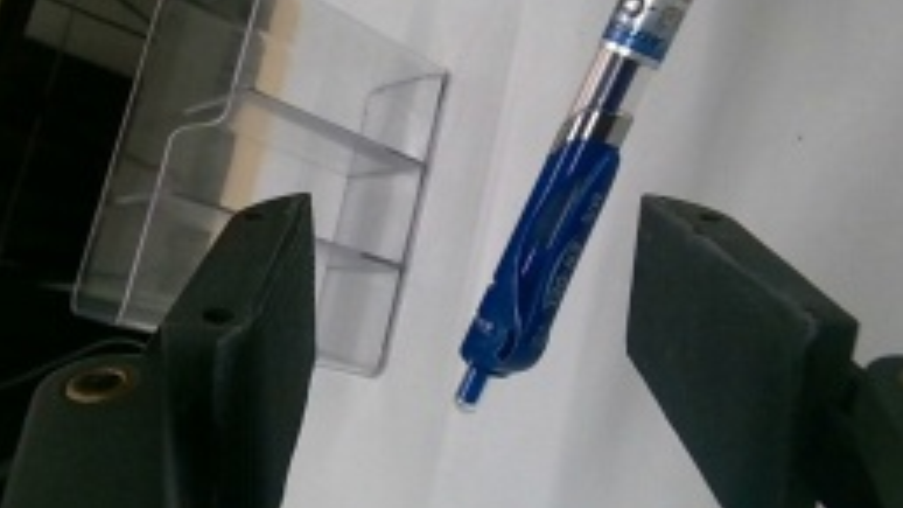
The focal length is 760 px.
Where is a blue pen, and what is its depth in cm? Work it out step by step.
Pixel: (505, 338)
Edges: (564, 127), (618, 152)
Size in the image = √((618 − 564)² + (152 − 127)²) = 60 px
Physical size ≈ 1.1 cm
Distance from the camera = focal length × physical size ÷ size in the image = 760 × 1.1 ÷ 60 = 13.9 cm
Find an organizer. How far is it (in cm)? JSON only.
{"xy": [285, 103], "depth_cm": 26.2}
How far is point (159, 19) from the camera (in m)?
0.29
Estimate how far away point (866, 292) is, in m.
0.16
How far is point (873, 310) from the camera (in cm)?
16.2
